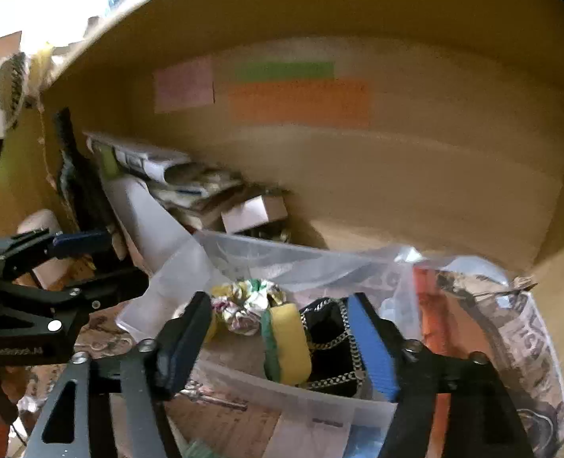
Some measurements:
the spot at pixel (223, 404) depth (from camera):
17.8 centimeters
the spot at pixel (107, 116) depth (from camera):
36.3 centimeters
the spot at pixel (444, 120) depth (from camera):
22.8 centimeters
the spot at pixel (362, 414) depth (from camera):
13.0 centimeters
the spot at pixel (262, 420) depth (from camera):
16.5 centimeters
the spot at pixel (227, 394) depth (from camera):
18.6 centimeters
